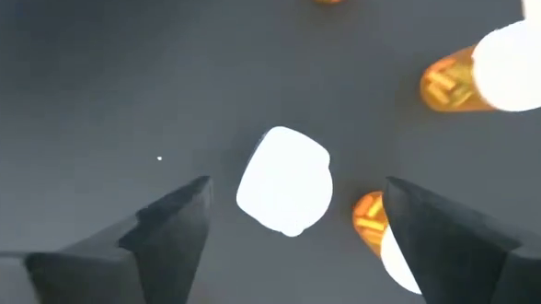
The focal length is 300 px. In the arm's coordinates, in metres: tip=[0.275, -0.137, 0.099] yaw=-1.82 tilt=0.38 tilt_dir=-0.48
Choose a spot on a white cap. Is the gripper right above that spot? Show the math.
White cap: at (284, 180)
Going straight down, the gripper lands at: (290, 189)
Error right in the image ≈ -0.002 m
Error up in the image ≈ 0.004 m
Image right, in the arm's axes = (cos(yaw), sin(yaw)) = (cos(-1.82), sin(-1.82)) = (-0.247, -0.969)
Image up, in the arm's axes = (-sin(yaw), cos(yaw)) = (0.969, -0.247)
Move = error right * image right + error up * image up = -0.002 * (-0.247, -0.969) + 0.004 * (0.969, -0.247) = (0.004, 0.001) m
Goal = tip + move = (0.275, -0.137) + (0.004, 0.001) = (0.279, -0.136) m
Distance to move = sqrt(0.004^2 + 0.001^2) = 0.004 m
Lined up (within 0.02 m)? 0.004 < 0.02, so yes
